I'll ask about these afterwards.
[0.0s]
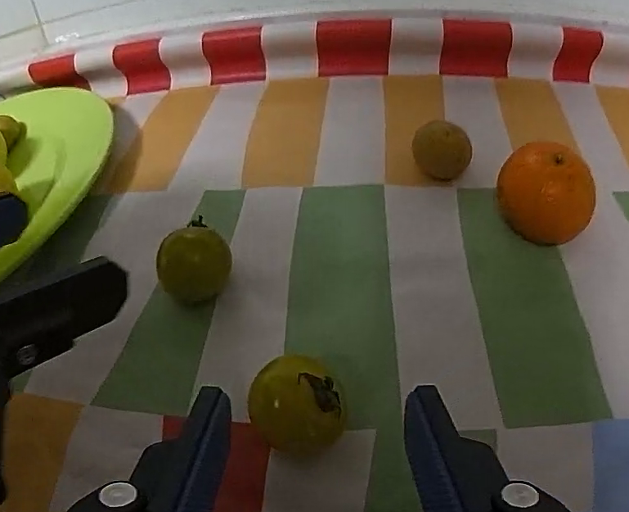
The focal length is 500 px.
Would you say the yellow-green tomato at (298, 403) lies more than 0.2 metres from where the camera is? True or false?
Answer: false
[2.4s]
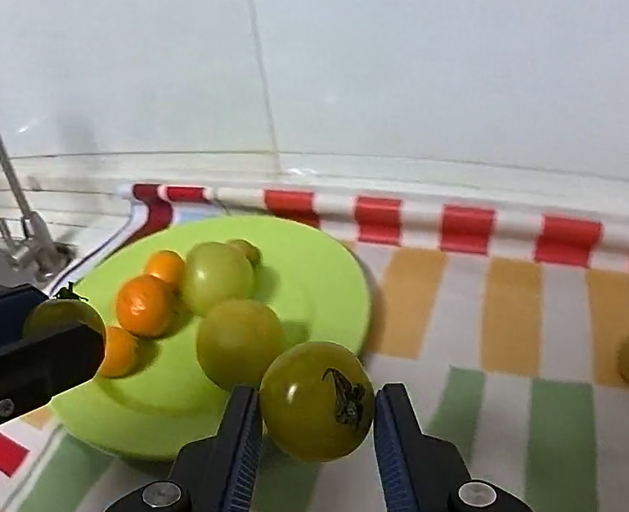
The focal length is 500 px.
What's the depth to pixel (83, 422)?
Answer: 0.253 metres
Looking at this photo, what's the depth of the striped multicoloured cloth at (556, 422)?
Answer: 0.234 metres
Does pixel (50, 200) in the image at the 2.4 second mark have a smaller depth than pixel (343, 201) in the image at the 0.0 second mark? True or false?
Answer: false
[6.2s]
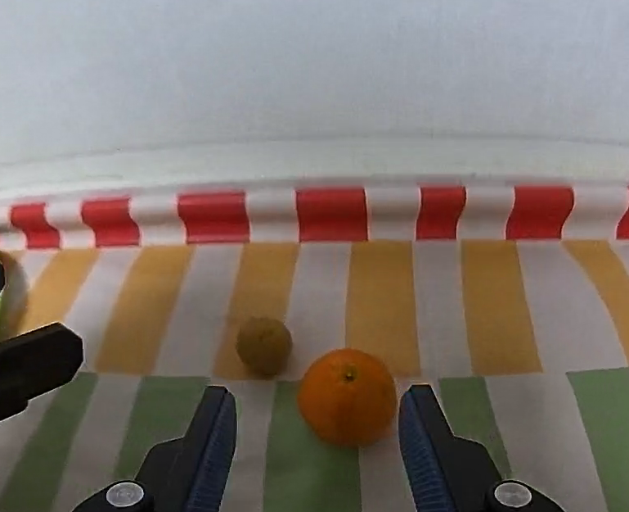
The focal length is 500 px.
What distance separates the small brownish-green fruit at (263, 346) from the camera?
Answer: 0.235 metres
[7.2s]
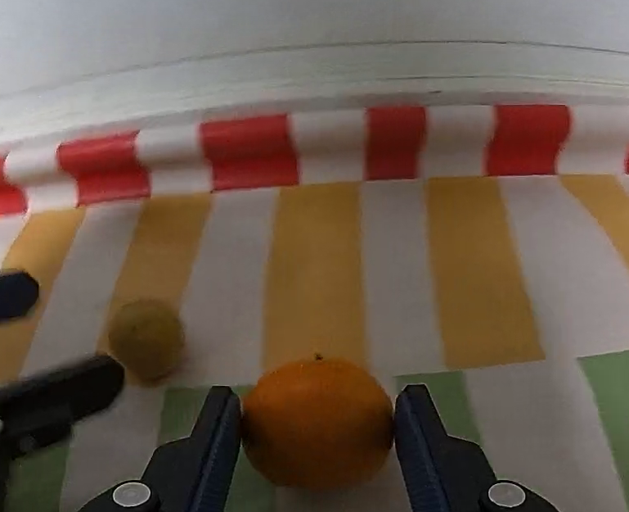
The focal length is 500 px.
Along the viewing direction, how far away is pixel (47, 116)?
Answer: 0.235 metres
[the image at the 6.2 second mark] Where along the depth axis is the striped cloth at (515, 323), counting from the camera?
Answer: 0.259 metres
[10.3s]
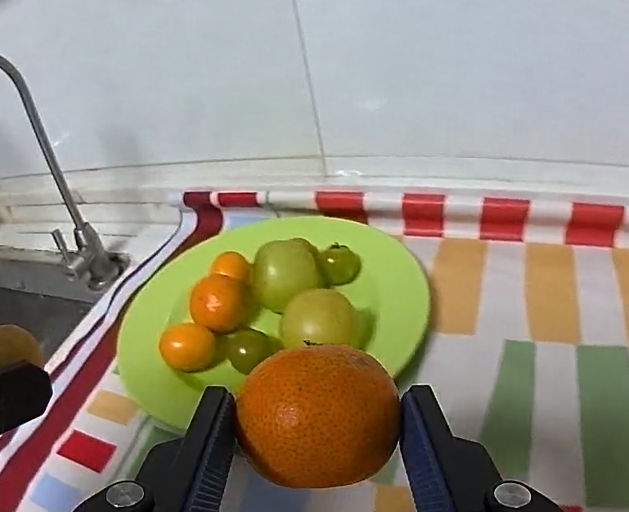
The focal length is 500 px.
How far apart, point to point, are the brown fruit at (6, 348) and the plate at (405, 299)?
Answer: 0.249 metres
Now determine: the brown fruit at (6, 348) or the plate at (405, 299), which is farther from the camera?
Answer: the plate
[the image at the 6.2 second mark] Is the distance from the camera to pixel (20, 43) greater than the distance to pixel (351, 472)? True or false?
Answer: true
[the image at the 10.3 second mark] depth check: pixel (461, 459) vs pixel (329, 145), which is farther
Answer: pixel (329, 145)
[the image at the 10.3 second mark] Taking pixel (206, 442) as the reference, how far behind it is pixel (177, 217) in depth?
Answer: 0.411 metres
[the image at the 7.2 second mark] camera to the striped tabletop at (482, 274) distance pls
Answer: 0.195 metres
